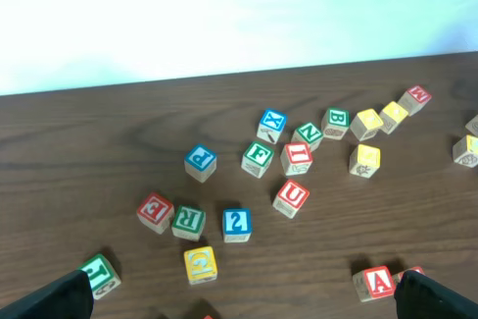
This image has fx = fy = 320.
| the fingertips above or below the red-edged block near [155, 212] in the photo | below |
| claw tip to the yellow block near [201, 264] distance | 24.3cm |
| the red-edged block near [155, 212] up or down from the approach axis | down |
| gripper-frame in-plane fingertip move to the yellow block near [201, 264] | left by 4.1cm and down by 15.4cm |
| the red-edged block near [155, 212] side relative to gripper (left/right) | left |
